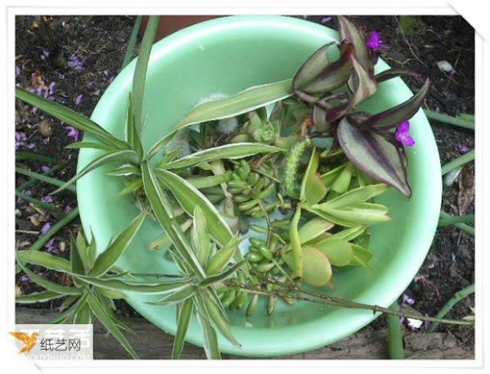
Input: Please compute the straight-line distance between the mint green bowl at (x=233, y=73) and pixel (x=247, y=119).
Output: 0.044 m
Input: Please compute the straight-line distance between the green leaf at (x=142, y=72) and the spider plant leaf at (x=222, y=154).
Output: 0.096 m
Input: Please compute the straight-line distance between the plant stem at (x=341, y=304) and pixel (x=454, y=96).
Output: 0.338 m
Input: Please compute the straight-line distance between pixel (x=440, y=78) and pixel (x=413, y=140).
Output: 0.243 m
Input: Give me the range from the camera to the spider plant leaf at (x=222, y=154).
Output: 0.665 m
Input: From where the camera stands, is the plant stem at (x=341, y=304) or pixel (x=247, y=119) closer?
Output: The plant stem at (x=341, y=304)
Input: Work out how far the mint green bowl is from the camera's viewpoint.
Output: 0.718 m
